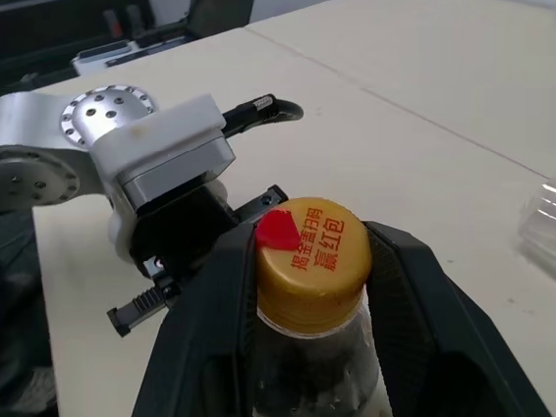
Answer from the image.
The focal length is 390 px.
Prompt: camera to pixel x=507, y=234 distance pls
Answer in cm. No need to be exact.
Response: 28 centimetres

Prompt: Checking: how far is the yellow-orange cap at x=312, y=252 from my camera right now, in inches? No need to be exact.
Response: 3 inches

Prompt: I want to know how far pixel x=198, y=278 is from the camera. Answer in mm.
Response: 74 millimetres

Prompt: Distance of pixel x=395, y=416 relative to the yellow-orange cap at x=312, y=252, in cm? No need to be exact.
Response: 4 centimetres

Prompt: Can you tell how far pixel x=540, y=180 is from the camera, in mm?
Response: 318 millimetres

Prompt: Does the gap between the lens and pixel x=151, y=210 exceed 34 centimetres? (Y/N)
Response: N

